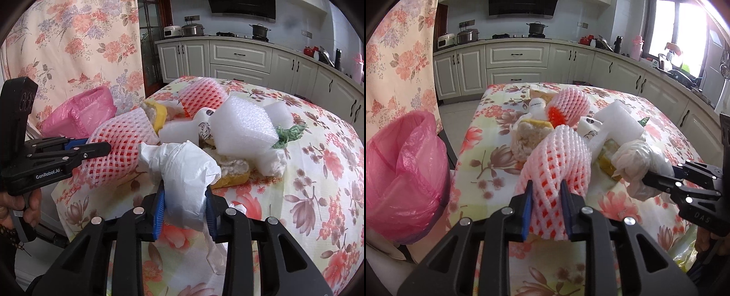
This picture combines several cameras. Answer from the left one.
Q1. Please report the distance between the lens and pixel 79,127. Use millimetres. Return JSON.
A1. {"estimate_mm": 255}

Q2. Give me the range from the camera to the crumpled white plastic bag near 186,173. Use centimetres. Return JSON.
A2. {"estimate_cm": 10.4}

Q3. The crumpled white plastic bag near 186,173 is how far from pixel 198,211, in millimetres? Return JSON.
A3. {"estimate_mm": 30}

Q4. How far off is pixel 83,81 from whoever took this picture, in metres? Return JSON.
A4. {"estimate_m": 0.425}

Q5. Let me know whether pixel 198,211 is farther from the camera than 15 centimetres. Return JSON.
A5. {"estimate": false}

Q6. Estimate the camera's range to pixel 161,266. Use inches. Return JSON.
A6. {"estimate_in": 4.6}

